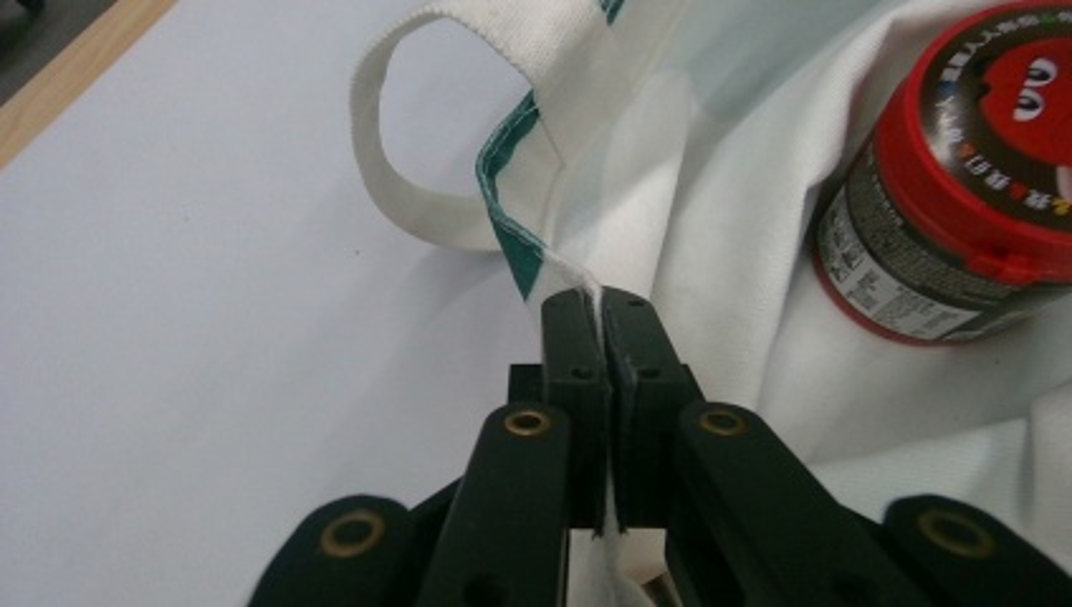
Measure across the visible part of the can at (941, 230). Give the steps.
Actual size ≈ 8.4 cm
Endpoints: (941, 36), (941, 342)
Size in pixels = 342 − 36 = 306 px
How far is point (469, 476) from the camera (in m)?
0.062
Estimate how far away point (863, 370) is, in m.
0.172
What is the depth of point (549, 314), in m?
0.099
